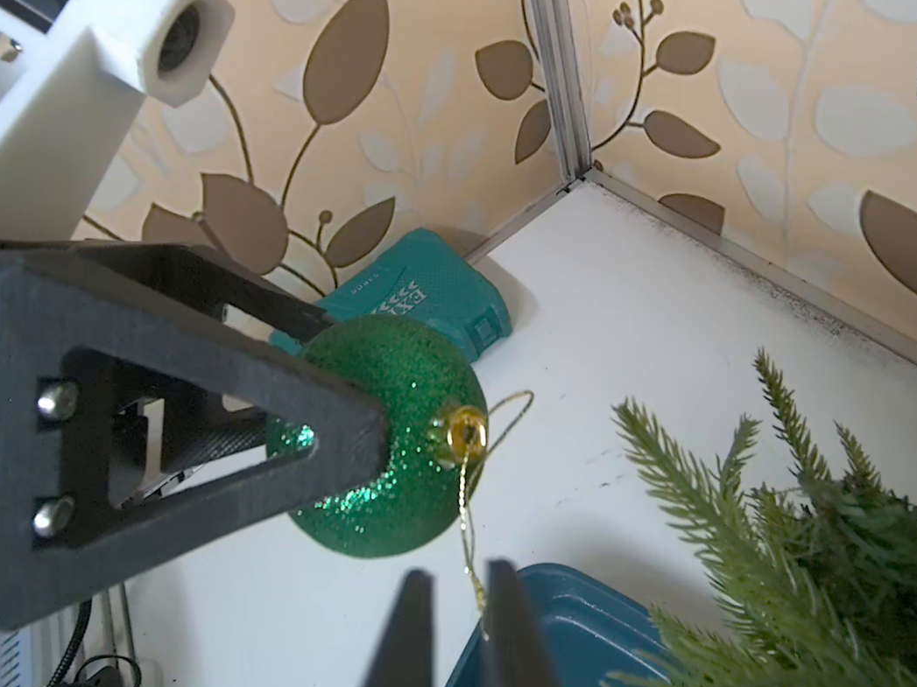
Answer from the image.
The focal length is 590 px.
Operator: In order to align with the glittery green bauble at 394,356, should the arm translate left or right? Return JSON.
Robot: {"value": "left"}
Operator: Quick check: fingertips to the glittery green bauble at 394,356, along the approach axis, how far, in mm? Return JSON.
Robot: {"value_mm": 52}
